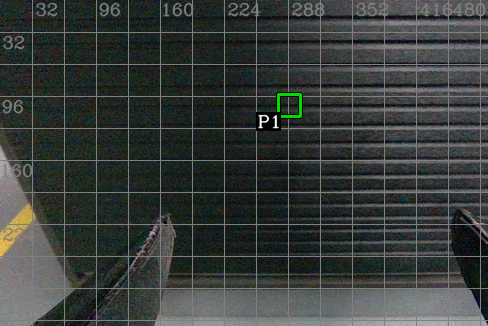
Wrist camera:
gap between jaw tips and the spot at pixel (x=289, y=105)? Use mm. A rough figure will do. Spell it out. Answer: Two hundred eighty-eight millimetres
